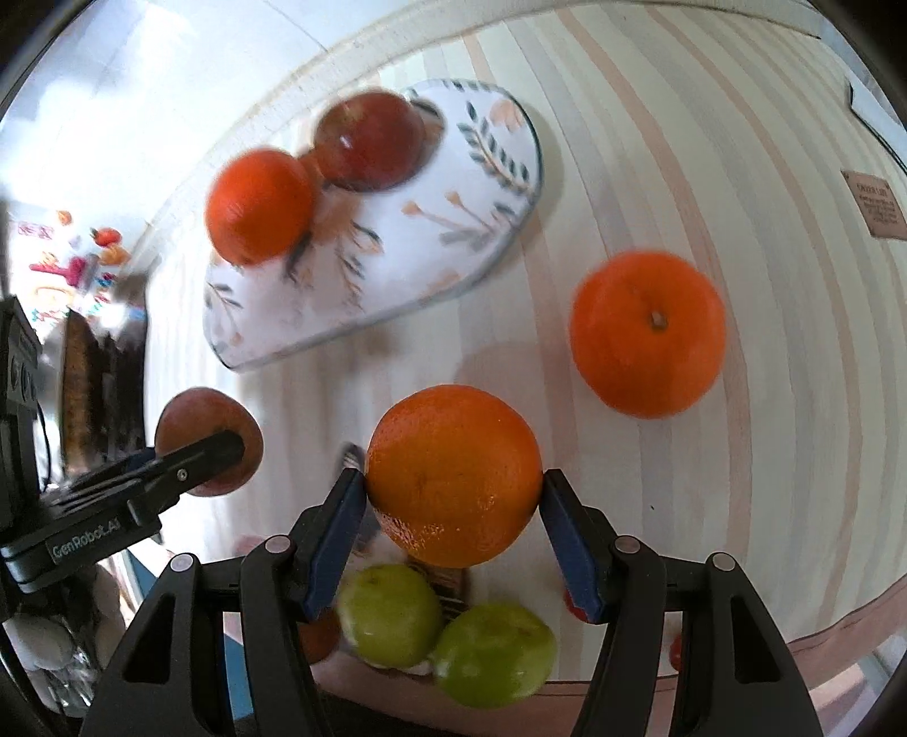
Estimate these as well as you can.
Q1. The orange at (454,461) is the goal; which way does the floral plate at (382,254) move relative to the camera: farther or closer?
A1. Closer

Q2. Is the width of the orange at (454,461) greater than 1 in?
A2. Yep

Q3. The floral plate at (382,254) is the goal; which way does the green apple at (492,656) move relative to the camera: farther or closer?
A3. Farther

